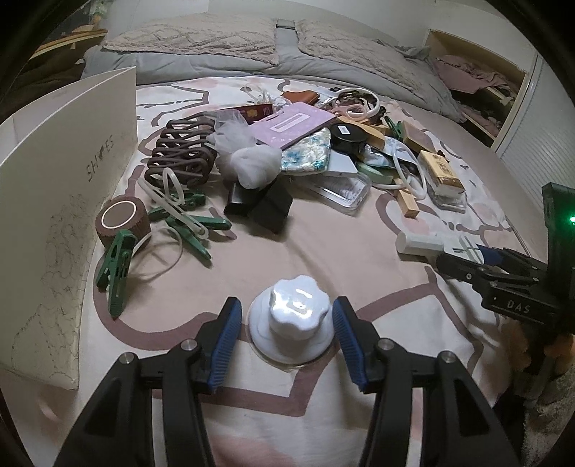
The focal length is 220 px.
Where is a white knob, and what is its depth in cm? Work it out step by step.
Position in the image: (298, 305)
Opposite edges: (269, 307), (329, 307)
Size in pixels = 329 - 269 = 60 px
Actual size ≈ 3.0 cm
Distance from the camera = focal length · actual size / size in pixels = 220 · 3.0 / 60 = 11.0 cm
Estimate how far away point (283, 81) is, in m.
0.428
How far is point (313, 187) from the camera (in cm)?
20.6
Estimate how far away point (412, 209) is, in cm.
21.8
